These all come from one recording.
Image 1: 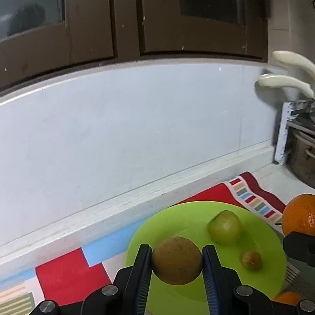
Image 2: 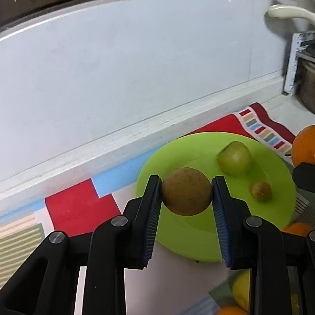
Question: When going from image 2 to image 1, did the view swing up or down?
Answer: Up

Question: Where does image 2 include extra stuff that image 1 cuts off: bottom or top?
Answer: Bottom

